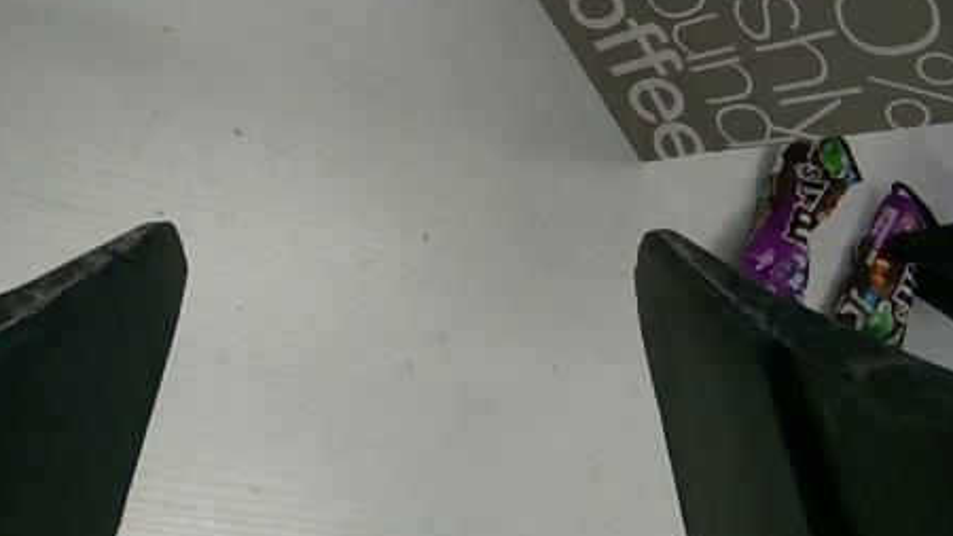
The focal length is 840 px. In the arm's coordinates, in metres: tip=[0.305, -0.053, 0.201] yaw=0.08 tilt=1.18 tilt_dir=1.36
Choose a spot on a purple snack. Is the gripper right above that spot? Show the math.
Purple snack: at (812, 176)
Spot straight below the gripper: (131, 284)
Offset right in the image ≈ 0.376 m
Offset up in the image ≈ 0.072 m
Image right, in the arm's axes = (cos(yaw), sin(yaw)) = (cos(0.08), sin(0.08)) = (0.997, 0.080)
Image up, in the arm's axes = (-sin(yaw), cos(yaw)) = (-0.080, 0.997)
Move = offset right × image right + offset up × image up = 0.376 × (0.997, 0.080) + 0.072 × (-0.080, 0.997) = (0.369, 0.102) m
New position = tip + move = (0.305, -0.053) + (0.369, 0.102) = (0.674, 0.049) m
Distance to move = √(0.369² + 0.102²) = 0.383 m
Lined up (within 0.02 m)? 0.383 ≥ 0.02, so no
